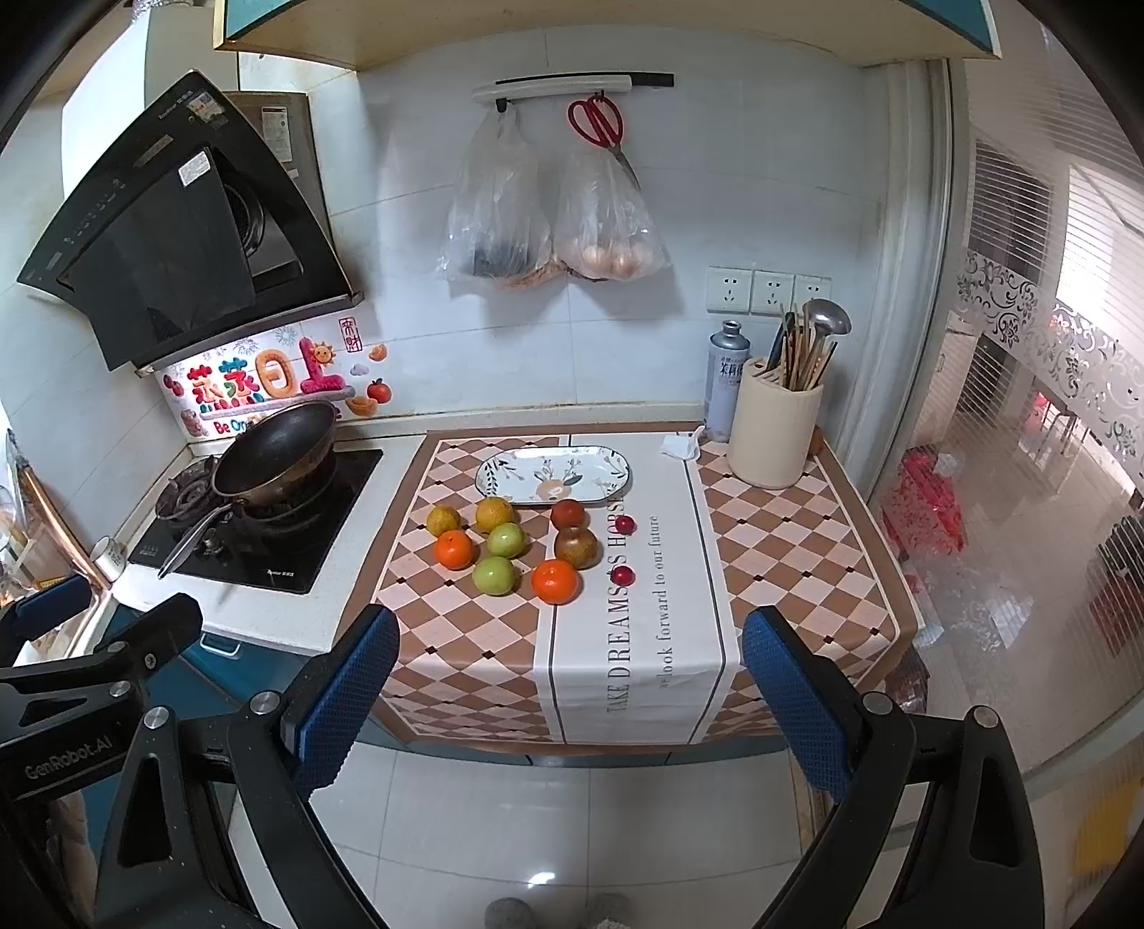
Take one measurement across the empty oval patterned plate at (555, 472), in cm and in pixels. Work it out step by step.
Physical size ≈ 29.2 cm
Opposite edges: (474, 478), (632, 473)
Size in the image = √((632 - 474)² + (478 - 473)²) = 158 px
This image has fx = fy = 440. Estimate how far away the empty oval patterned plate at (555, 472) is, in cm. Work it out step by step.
Depth = focal length × physical size / size in the image = 440 × 29.2 / 158 = 81.3 cm
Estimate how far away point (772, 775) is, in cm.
98.0
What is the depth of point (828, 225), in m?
0.64
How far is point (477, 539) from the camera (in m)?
0.72
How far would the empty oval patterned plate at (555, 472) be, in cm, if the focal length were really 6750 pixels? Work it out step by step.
Depth = focal length × physical size / size in the image = 6750 × 29.2 / 158 = 1247.5 cm
